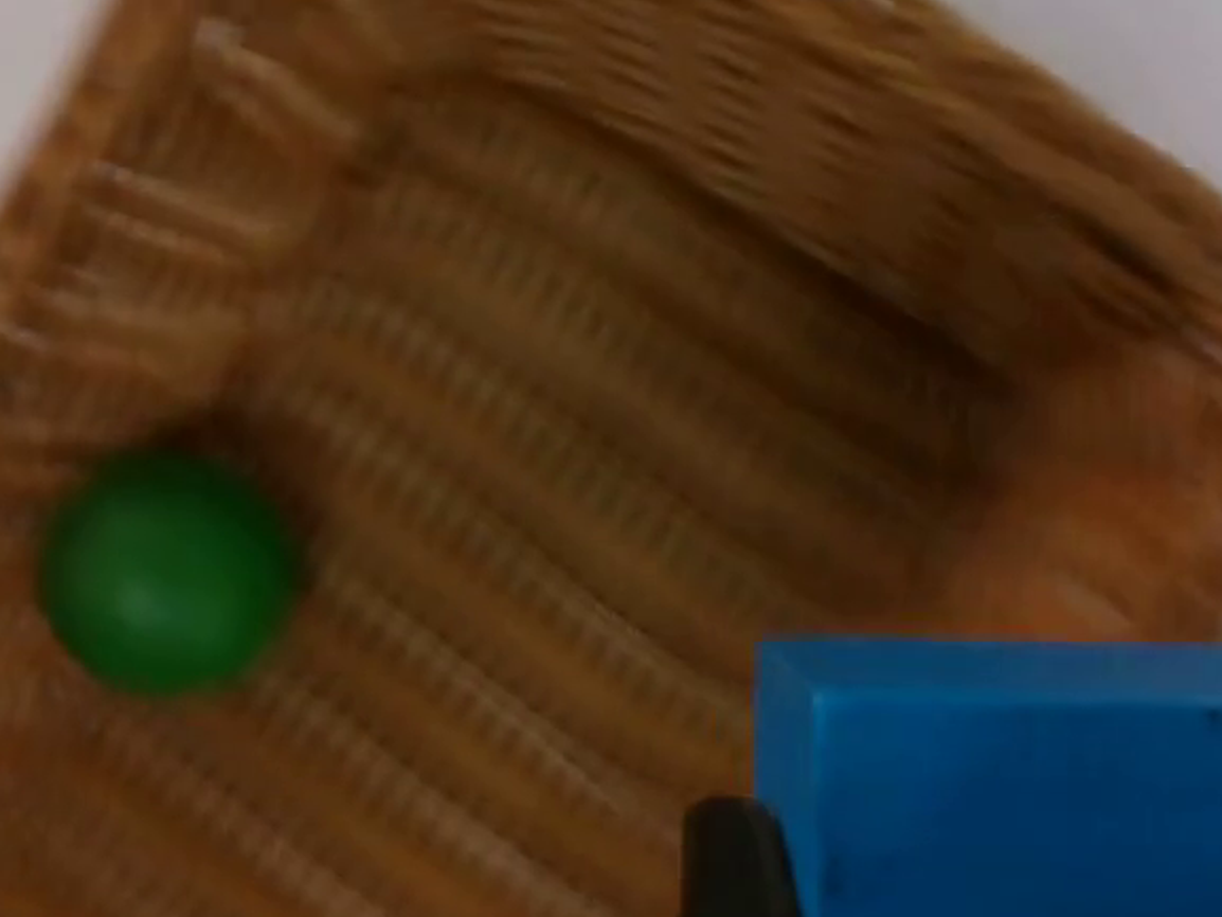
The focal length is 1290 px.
To start with the rightmost of the two items in the image, which should the arm pick up, the green ball or the blue block at <1004, 824>?
A: the green ball
B: the blue block
B
Sorting the green ball and the blue block at <1004, 824> by pixel row counted from the top, smallest first, which ends up first in the list: the blue block at <1004, 824> or the green ball?
A: the blue block
B: the green ball
B
To make the blue block at <1004, 824>'s bounding box enclose the green ball as well, do you extend it on the right or left side?
A: right
B: left
B
To stretch a string straight from the camera to one object, which needs the longer string, the blue block at <1004, 824> or the green ball?
A: the green ball
B: the blue block
A
If the camera faces along -z, as in OpenGL, which would have the larger z coordinate, the blue block at <1004, 824> or the green ball?
A: the green ball
B: the blue block
B
If detections are sorted by top-left-origin y in ascending order, which comes first, the green ball or the blue block at <1004, 824>?
A: the blue block
B: the green ball
B
